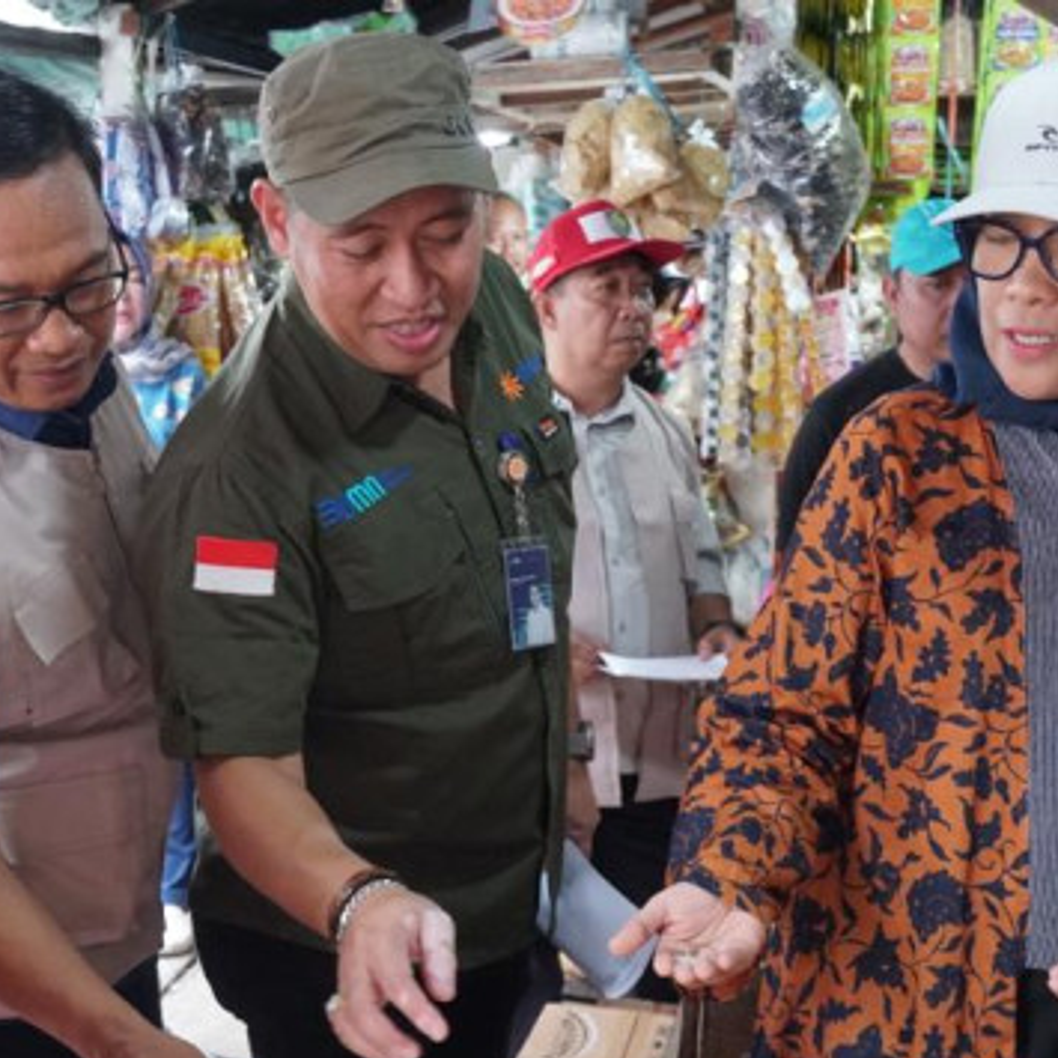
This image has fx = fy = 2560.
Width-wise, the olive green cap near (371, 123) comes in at 0.18 m.
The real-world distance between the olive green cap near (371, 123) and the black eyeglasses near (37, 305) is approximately 0.31 m.
